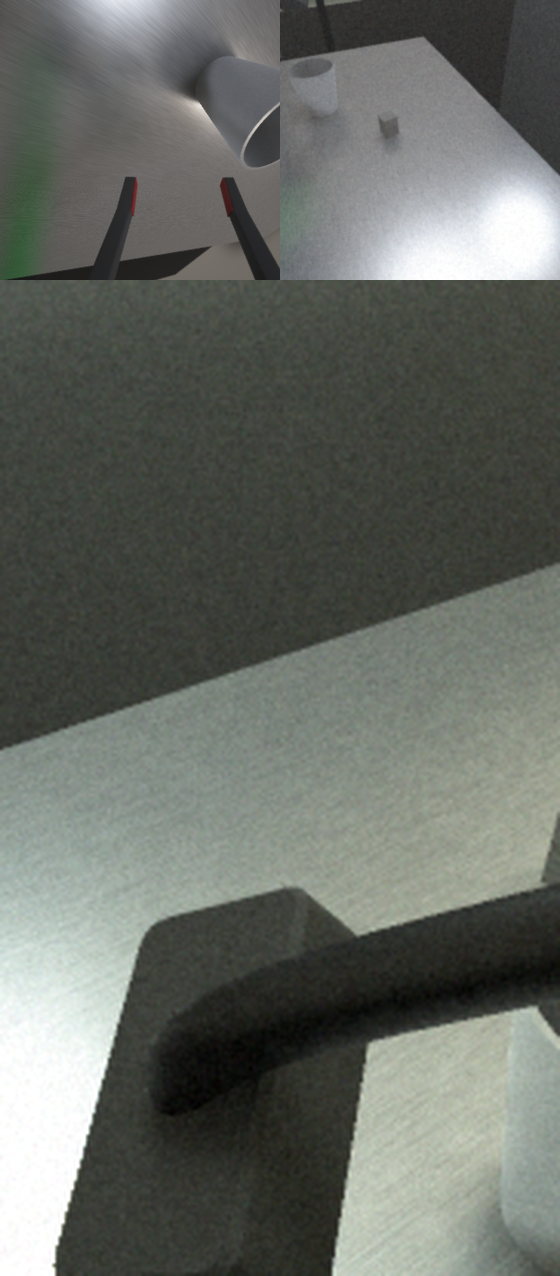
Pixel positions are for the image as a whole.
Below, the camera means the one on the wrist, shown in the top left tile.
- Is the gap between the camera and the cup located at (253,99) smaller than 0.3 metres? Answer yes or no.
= yes
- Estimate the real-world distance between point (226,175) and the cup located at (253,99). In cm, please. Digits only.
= 26.2
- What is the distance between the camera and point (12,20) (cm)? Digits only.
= 11.7
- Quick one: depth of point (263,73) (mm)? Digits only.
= 123
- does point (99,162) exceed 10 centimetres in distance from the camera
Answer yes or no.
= yes
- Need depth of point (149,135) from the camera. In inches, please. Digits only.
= 8.4
